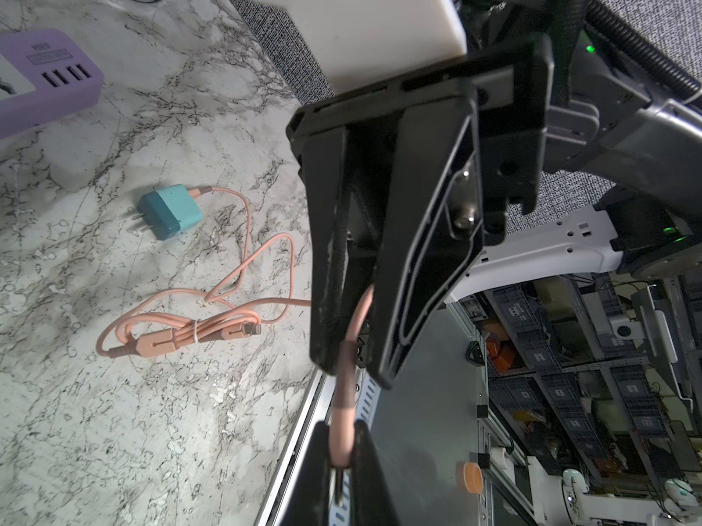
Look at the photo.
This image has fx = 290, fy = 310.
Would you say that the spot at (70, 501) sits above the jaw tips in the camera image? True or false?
false

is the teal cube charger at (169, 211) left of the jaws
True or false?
true

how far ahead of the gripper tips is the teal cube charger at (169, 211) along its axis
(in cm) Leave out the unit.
21.6

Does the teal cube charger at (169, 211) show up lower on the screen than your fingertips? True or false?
false

